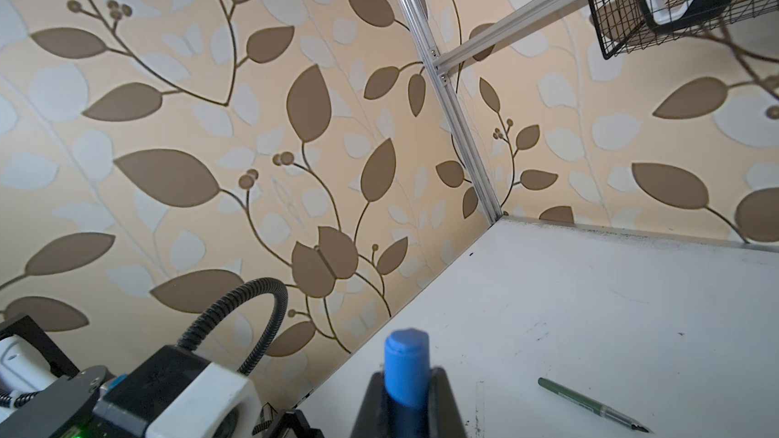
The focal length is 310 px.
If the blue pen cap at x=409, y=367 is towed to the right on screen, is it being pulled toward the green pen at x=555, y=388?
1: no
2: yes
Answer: 2
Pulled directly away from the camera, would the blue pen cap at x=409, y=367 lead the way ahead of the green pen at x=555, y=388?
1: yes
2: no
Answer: 2
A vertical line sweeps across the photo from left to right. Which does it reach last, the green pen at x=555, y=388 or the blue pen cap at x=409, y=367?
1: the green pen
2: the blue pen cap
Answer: 1
